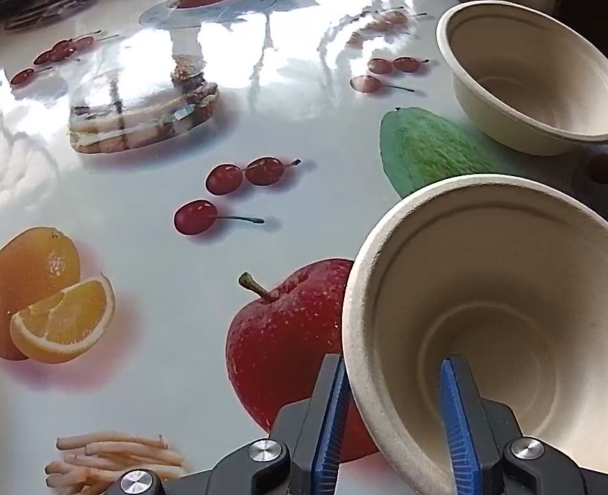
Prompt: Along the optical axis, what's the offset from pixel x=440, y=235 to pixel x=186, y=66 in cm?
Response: 10.5 cm

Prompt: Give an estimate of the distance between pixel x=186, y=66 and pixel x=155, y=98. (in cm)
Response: 3.4 cm

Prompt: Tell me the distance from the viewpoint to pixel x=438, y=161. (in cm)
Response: 22.9 cm

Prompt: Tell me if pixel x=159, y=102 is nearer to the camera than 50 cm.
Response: Yes

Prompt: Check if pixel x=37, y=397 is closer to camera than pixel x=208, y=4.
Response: Yes

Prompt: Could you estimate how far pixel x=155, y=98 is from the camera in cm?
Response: 23.8 cm

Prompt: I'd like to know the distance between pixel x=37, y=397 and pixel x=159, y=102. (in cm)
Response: 17.2 cm

